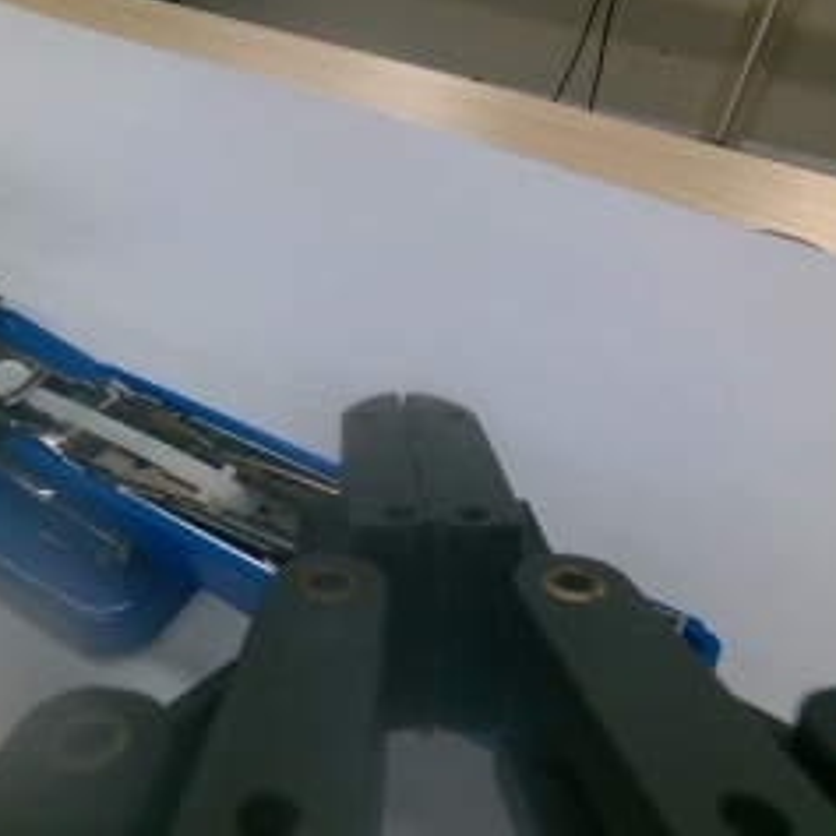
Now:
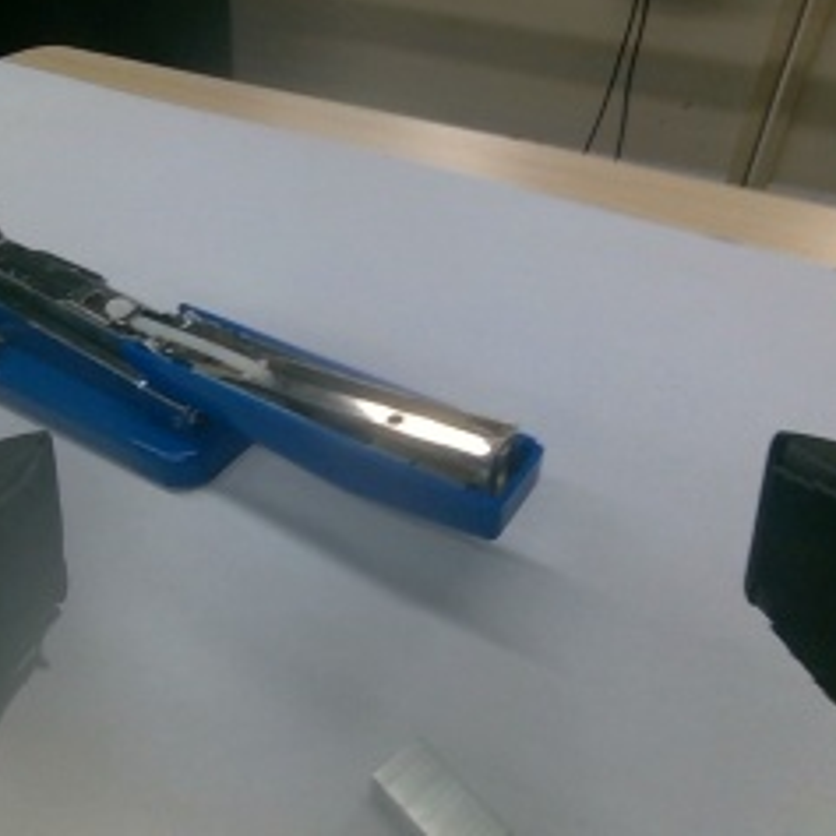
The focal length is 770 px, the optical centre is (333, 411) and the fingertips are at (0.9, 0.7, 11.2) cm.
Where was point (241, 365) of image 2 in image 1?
[195, 475]
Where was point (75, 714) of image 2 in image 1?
out of view
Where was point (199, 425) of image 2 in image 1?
[131, 562]
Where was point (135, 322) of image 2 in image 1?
[34, 399]
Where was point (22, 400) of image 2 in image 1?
out of view
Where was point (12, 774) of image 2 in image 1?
out of view
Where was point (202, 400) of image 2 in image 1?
[135, 530]
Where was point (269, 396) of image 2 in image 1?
[241, 536]
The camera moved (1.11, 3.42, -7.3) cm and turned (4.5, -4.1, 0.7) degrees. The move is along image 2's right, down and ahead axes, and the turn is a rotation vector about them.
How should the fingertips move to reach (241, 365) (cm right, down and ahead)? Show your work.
In image 1: (195, 475)
Lens distortion: small
With the camera's turn undone = (195, 475) rotated by (-4.5, 4.1, -0.7) degrees = (251, 537)
Disparity in y = 537 - 365 = 172 px
Pixels from centre = 537 - 411 = 126 px
Depth = (focal length × move down - pixels from centre × move ahead) / disparity = (770 × 3.42 - 126 × (-7.3)) / 172 = (2633.4 - (-919.8)) / 172 = 3553.2 / 172 = 20.7 cm
Right of the camera = (x - centre x) × depth / focal length = (241 - 333) × 20.7 / 770 = -2.5 cm
Down from the camera = (y - centre y) × depth / focal length = (365 - 411) × 20.7 / 770 = -1.2 cm
From the fingertips = (right, down, depth) - fingertips = (-2.5, -1.2, 20.7) - (0.9, 0.7, 11.2) = (-3.4, -1.9, 9.5) cm
Is that point where the fingertips would close? no
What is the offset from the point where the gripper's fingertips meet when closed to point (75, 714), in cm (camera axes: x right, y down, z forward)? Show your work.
In image 1: out of view, so can't triangulate
Estimated depth ≈ 16.2 cm
Right of the camera = (x - centre x) × depth / focal length = (75 - 333) × 16.2 / 770 = -5.4 cm
Down from the camera = (y - centre y) × depth / focal length = (714 - 411) × 16.2 / 770 = 6.4 cm
From the fingertips = (right, down, depth) - fingertips = (-5.4, 6.4, 16.2) - (0.9, 0.7, 11.2) = (-6.3, 5.7, 5.0) cm
Is that point where the fingertips would close? no
